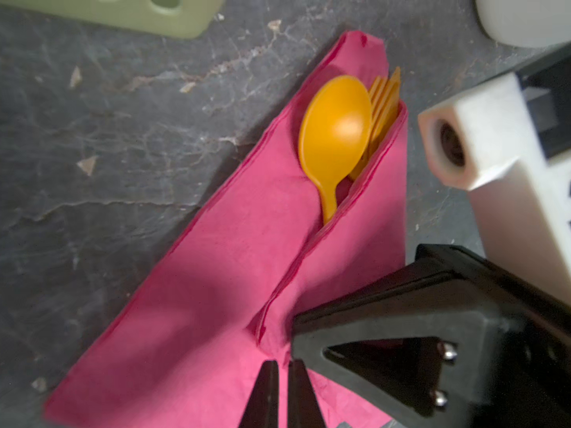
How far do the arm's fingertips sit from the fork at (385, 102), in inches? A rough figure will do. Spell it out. five inches
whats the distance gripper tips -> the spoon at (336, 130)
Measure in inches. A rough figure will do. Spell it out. four inches
